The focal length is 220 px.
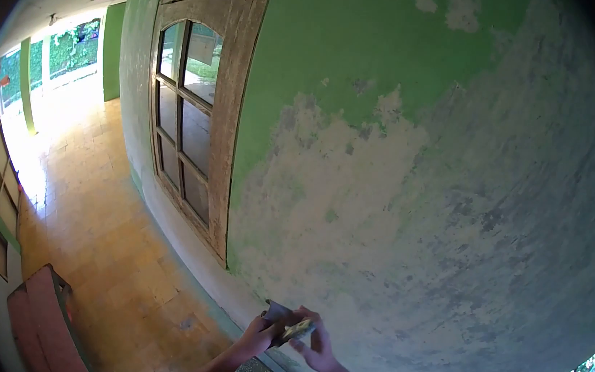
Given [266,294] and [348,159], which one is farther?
[266,294]

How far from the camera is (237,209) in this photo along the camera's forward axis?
67.2 centimetres

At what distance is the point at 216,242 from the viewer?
2.997ft

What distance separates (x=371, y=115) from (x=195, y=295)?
1.87 metres

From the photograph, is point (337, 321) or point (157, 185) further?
point (157, 185)

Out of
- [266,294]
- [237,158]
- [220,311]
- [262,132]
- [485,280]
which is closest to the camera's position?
[485,280]

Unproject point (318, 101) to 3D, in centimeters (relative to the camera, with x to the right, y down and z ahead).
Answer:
(3.5, -14.5, 36.3)

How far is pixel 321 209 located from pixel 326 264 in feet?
0.48

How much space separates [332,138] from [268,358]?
1678 mm

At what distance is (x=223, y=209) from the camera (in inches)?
28.99

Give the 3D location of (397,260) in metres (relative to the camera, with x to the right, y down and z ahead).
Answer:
(0.189, 0.138, 0.369)

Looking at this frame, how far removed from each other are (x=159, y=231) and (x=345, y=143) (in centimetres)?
219.0

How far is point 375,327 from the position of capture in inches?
18.69

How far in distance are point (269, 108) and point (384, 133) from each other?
239 mm

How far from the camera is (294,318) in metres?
0.40

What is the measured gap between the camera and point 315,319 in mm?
376

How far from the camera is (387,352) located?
47.4cm

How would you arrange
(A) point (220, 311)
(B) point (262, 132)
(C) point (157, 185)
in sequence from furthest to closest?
(A) point (220, 311) → (C) point (157, 185) → (B) point (262, 132)

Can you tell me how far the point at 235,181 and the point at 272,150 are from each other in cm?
19.8

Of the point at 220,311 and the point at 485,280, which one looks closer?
the point at 485,280

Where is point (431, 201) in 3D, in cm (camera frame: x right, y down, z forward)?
(20.7, 2.0, 29.7)

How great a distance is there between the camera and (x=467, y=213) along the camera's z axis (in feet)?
0.86

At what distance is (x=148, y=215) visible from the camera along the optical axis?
200.7 cm
